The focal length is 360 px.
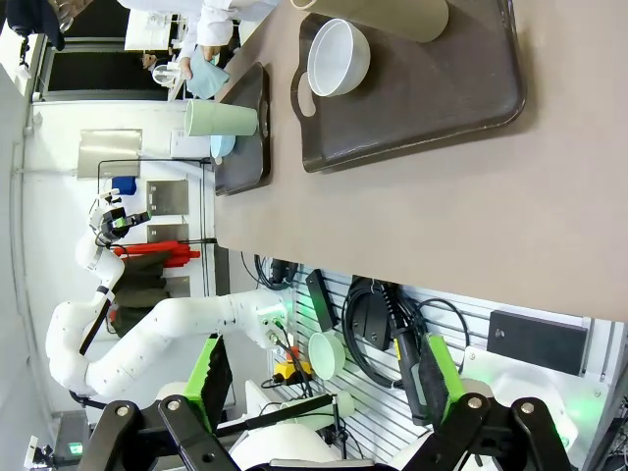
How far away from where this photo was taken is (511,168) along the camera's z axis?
294 millimetres

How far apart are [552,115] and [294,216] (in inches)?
19.32

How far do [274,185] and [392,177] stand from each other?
35.5 centimetres

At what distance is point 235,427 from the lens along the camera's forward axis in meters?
0.60

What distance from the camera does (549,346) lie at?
1.248 feet

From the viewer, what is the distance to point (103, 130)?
130.59 inches

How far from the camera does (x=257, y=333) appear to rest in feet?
3.32

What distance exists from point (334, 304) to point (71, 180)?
12.111ft

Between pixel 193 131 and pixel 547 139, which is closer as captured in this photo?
pixel 547 139

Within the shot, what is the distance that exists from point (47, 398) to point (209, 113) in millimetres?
4454

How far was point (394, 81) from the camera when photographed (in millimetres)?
409

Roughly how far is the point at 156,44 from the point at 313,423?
335.0cm

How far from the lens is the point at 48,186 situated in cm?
303.4

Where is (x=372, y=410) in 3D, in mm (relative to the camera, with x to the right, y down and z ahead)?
(118, 369, 726)

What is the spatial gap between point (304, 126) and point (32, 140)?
3.92 meters

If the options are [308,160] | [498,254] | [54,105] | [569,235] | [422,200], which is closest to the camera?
[569,235]

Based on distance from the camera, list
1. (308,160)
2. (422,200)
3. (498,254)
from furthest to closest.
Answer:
(308,160)
(422,200)
(498,254)

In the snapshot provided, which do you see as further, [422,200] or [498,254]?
[422,200]

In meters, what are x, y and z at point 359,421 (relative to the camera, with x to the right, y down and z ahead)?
(0.096, 0.419, 0.767)

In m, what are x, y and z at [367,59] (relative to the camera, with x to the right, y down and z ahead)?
(0.062, -0.236, 0.412)

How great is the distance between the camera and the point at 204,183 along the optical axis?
4132mm

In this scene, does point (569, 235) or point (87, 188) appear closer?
point (569, 235)

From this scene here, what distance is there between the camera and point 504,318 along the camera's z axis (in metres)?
0.44
